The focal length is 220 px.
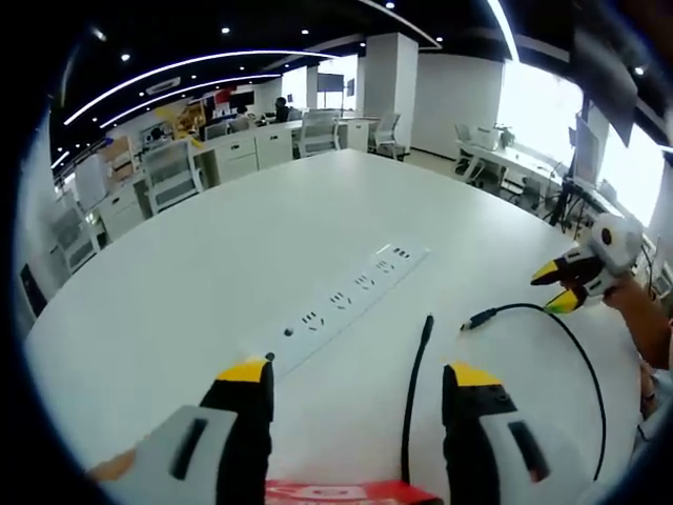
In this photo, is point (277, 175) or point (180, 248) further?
point (277, 175)

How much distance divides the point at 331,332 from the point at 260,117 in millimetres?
5496

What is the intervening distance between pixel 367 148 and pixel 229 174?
76.77 inches

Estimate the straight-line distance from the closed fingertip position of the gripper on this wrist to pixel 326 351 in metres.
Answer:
0.088

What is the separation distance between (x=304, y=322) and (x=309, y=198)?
1.046 ft

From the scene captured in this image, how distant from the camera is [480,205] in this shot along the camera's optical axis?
1.591 feet

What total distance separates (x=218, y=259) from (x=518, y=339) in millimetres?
435

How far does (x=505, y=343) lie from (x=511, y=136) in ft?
9.534

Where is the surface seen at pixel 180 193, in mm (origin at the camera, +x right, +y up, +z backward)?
(-1376, 521, -1307)

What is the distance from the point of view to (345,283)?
27.2cm

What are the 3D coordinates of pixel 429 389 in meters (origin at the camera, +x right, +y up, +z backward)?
(0.069, -0.119, -0.168)

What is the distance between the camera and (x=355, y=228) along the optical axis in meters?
0.371

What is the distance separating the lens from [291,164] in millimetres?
704

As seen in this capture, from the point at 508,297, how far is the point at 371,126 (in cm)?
323.1

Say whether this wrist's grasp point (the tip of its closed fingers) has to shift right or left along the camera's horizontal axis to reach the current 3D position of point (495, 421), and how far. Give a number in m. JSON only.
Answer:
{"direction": "right", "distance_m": 0.050}

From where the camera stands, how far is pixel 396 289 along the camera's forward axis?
0.266 meters

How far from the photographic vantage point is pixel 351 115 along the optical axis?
141.39 inches

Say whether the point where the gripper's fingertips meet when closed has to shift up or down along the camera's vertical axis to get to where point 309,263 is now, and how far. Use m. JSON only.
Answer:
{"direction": "up", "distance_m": 0.044}

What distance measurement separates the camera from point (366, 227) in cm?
37.4

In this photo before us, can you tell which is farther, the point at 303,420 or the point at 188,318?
the point at 188,318

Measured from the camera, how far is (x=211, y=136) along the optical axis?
2641mm

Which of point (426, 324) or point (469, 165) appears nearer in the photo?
point (426, 324)

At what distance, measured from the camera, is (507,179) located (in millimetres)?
3062

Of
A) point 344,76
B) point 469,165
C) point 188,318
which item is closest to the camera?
point 188,318

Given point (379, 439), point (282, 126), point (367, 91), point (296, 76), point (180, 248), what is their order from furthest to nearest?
point (296, 76) > point (367, 91) > point (282, 126) > point (180, 248) > point (379, 439)

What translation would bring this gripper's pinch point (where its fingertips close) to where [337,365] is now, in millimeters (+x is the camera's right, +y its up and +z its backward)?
(-13, -49, -65)

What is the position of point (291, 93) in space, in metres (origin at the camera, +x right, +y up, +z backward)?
(-1.970, 5.265, -5.423)
